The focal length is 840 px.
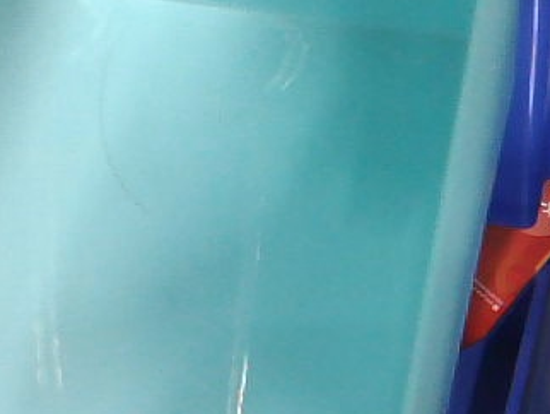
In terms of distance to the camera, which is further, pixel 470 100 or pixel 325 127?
pixel 325 127

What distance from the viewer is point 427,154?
21.5 cm

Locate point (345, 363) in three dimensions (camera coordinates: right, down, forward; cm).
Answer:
(1.7, 3.9, 20.7)

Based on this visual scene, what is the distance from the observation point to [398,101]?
0.717 ft

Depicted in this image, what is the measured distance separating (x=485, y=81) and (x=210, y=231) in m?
0.115

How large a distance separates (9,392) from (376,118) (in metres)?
0.116

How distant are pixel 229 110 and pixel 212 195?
0.90 inches

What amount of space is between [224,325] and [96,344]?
3.3 centimetres

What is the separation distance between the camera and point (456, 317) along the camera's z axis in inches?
4.43

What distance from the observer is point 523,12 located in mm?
218

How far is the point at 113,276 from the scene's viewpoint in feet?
0.718

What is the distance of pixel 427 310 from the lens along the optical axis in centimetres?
11.4

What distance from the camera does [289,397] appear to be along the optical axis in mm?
209

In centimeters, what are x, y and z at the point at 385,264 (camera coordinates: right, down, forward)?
(2.8, 1.4, 21.2)

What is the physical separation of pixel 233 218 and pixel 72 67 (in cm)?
5.9

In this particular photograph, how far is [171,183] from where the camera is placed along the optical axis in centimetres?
22.0

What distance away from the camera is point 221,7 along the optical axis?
0.230m

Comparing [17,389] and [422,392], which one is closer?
[422,392]

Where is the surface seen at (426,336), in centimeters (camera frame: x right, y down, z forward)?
(2.0, 1.7, 11.1)

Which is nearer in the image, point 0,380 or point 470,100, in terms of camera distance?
point 470,100

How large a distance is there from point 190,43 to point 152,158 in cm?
3.3
